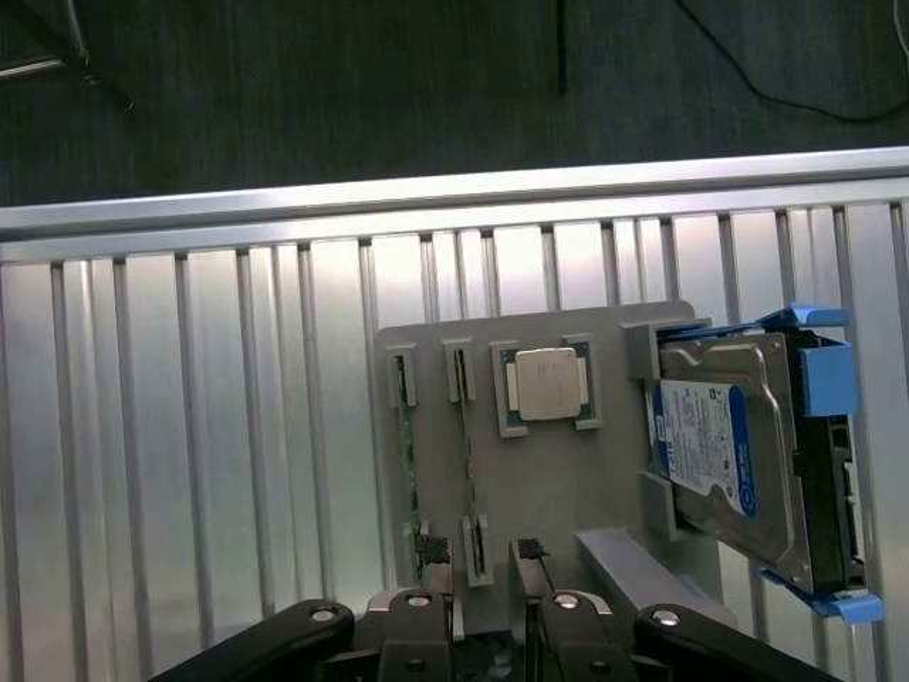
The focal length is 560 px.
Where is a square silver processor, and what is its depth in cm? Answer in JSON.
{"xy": [547, 382], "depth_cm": 34.3}
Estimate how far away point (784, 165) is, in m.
0.375
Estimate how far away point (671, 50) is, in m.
1.266
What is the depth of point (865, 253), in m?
0.376
